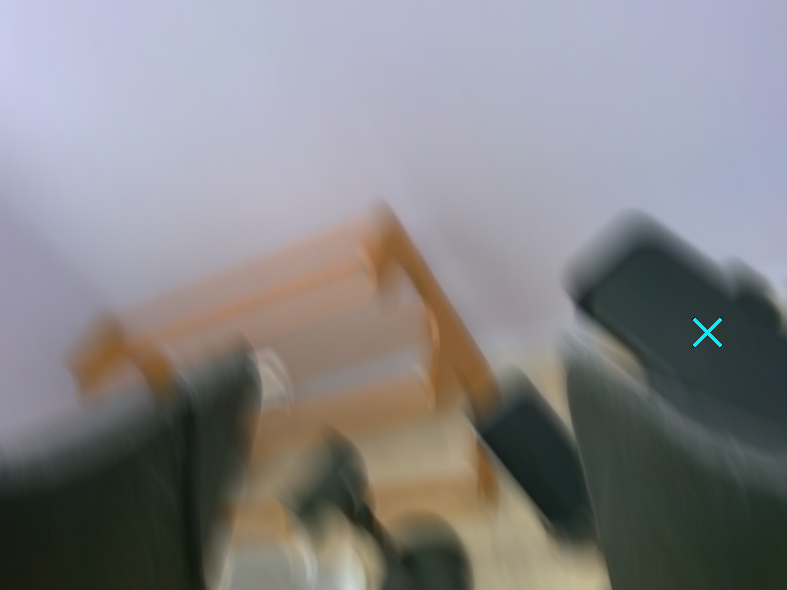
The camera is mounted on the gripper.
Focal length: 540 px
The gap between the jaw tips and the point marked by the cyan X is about 22.0 cm.
